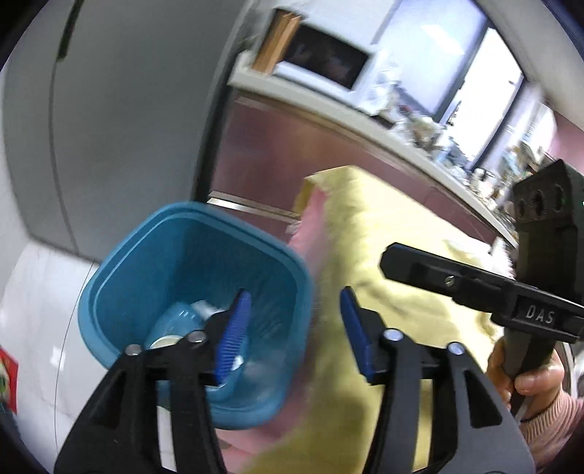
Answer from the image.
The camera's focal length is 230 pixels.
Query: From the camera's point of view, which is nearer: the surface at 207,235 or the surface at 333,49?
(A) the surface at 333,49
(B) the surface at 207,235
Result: (B) the surface at 207,235
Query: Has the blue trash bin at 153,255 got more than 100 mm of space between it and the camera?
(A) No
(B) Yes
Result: (B) Yes
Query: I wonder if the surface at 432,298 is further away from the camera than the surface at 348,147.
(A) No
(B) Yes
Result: (A) No
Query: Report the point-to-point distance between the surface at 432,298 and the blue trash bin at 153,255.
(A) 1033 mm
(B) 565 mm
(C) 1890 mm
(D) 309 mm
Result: (D) 309 mm
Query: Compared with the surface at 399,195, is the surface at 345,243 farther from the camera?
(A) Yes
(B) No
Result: (B) No
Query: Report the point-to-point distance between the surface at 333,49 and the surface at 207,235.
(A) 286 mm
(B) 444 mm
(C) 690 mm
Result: (C) 690 mm
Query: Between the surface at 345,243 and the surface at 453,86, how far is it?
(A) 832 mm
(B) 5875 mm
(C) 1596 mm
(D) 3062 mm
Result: (C) 1596 mm
